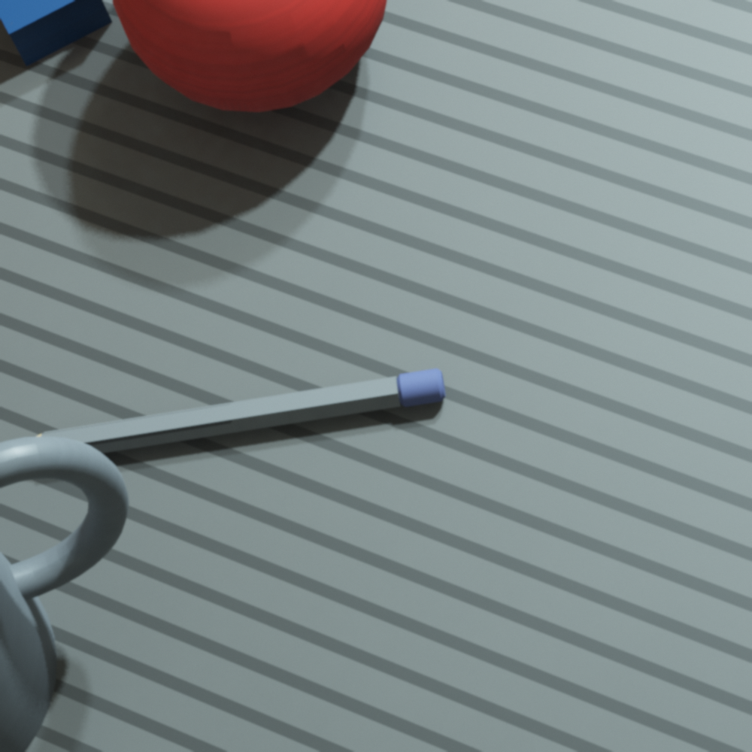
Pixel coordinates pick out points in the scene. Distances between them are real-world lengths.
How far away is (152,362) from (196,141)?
68 millimetres

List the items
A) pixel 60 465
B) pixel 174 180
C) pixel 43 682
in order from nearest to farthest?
pixel 60 465 → pixel 43 682 → pixel 174 180

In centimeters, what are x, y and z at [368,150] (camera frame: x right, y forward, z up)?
(-0.2, 70.6, 6.3)

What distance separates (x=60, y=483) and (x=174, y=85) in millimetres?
112

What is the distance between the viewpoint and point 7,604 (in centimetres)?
61.8

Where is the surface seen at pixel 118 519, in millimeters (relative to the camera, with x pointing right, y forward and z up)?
(-63, 622, -35)

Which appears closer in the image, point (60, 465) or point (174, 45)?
point (60, 465)

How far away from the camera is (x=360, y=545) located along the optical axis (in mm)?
660

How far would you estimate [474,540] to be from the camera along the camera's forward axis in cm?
65.6

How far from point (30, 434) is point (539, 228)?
0.15 m

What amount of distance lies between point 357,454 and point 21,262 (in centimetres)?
11.4

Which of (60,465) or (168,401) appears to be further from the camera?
(168,401)

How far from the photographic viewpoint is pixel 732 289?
67.3 centimetres

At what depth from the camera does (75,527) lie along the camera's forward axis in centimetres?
67.4

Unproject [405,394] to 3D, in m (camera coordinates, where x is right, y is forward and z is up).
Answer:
(0.008, 0.667, -0.005)

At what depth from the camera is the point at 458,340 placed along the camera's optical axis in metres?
0.68

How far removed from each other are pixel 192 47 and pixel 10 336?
0.320ft

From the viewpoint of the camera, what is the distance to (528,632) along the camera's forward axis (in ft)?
2.11

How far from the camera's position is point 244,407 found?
26.43 inches

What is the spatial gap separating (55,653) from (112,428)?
6.2cm

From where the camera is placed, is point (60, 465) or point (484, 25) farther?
point (484, 25)

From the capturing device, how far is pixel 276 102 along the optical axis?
0.69 metres

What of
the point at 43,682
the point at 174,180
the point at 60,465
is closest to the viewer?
the point at 60,465
